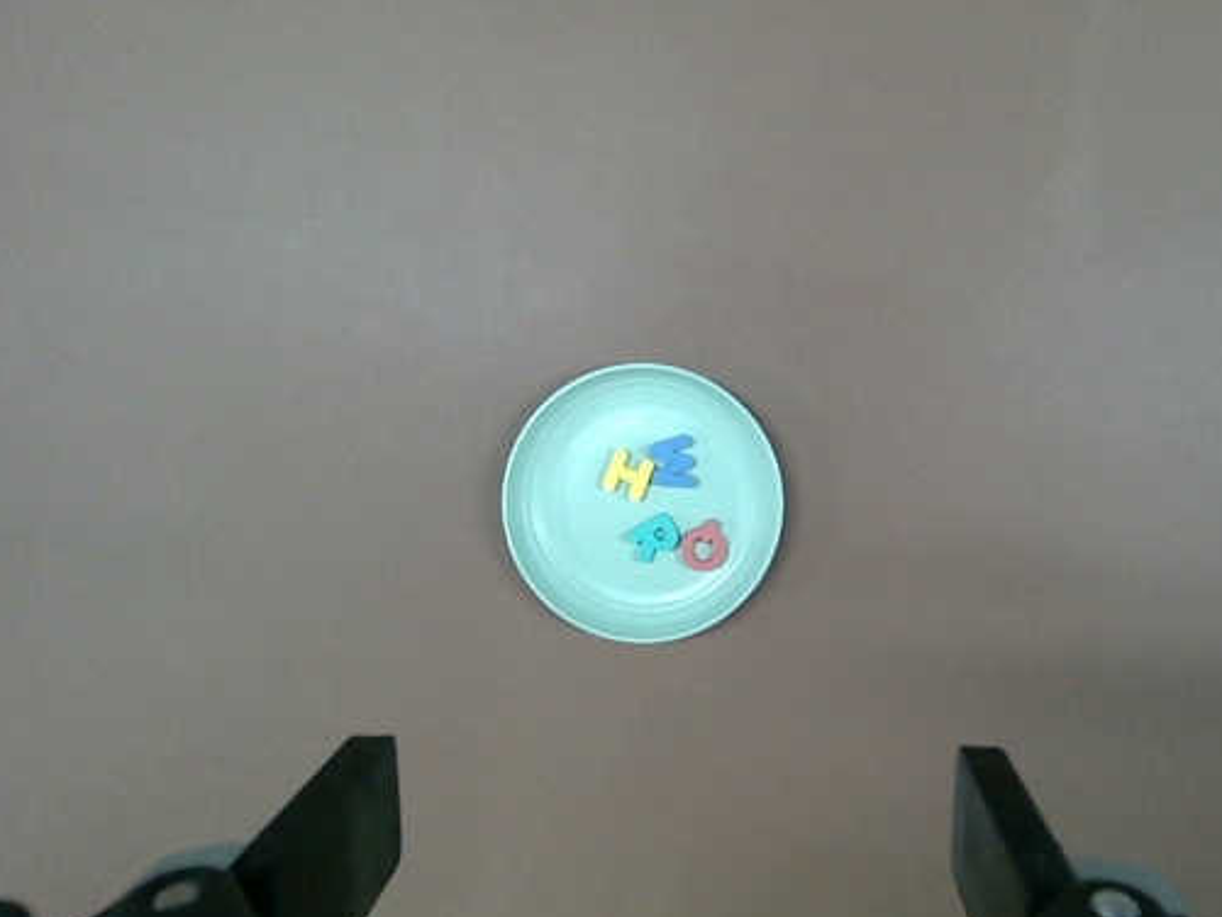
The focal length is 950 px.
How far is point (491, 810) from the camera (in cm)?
70.2
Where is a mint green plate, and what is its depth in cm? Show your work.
Pixel: (581, 564)
Endpoints: (503, 503), (781, 503)
Size in the image = 781 - 503 = 278 px
Physical size: about 19.7 cm
Depth = focal length * physical size / size in the image = 950 * 19.7 / 278 = 67.3 cm
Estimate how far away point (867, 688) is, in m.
0.703
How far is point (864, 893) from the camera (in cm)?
71.1
